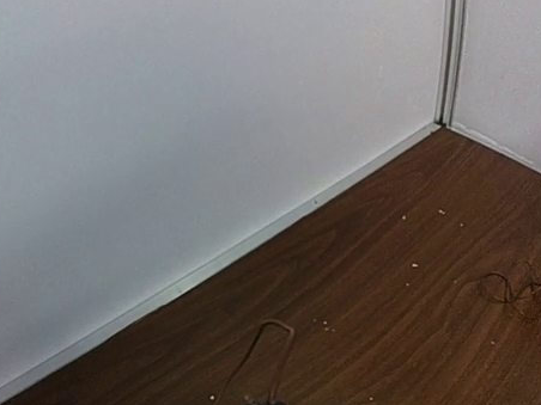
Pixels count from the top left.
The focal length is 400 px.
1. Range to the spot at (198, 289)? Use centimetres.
I'd say 47.1 cm.
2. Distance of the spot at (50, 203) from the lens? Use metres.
Somewhere near 0.345 m.
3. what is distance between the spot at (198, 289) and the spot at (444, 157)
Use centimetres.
About 45.2 cm.
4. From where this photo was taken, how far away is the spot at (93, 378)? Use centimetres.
Estimated at 38.4 cm.
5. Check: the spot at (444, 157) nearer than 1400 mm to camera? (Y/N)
Y
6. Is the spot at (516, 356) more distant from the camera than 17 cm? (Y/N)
Y
